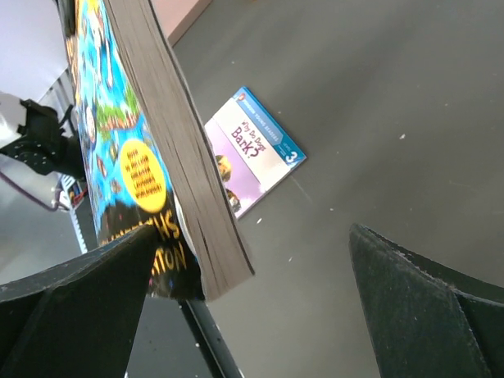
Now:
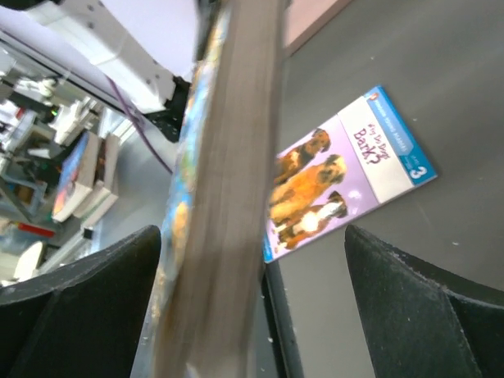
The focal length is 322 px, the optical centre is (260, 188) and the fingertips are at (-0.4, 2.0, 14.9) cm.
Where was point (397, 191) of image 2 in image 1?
[278, 177]
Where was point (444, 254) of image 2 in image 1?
[326, 221]
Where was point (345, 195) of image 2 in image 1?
[235, 190]
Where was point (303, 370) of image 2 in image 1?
[234, 360]
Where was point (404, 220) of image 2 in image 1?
[289, 200]
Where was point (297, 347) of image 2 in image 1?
[224, 342]
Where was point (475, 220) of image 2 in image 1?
[342, 187]
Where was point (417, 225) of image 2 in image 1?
[300, 202]
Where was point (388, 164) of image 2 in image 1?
[265, 155]
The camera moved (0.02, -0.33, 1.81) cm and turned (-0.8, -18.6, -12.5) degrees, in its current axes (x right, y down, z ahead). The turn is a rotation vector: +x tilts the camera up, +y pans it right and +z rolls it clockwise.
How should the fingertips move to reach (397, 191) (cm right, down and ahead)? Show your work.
Same point in image 1: (278, 177)
Lens distortion: small
With the camera's turn undone = (278, 177) rotated by (0.8, 18.6, 12.5) degrees = (391, 188)
Disparity in x = 391 - 397 = -6 px, too small to triangulate
Estimated depth: about 34.6 cm
Right of the camera = (x - centre x) * depth / focal length = (397 - 260) * 34.6 / 322 = 14.7 cm
Down from the camera = (y - centre y) * depth / focal length = (191 - 188) * 34.6 / 322 = 0.3 cm
From the fingertips = (right, down, depth) - fingertips = (14.7, 0.3, 34.6) - (-0.4, 2.0, 14.9) = (15.1, -1.7, 19.7) cm
Between the fingers? no
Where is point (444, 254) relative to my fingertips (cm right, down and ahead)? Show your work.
Same point in image 1: (326, 221)
Lens distortion: small
With the camera's turn undone = (326, 221) rotated by (0.8, 18.6, 12.5) degrees = (436, 248)
Disparity in x = 436 - 444 = -8 px, too small to triangulate
Estimated depth: about 29.5 cm
Right of the camera: about 17.1 cm
Down from the camera: about 6.2 cm
From the fingertips = (right, down, depth) - fingertips = (17.1, 6.2, 29.5) - (-0.4, 2.0, 14.9) = (17.5, 4.2, 14.6) cm
Between the fingers? no
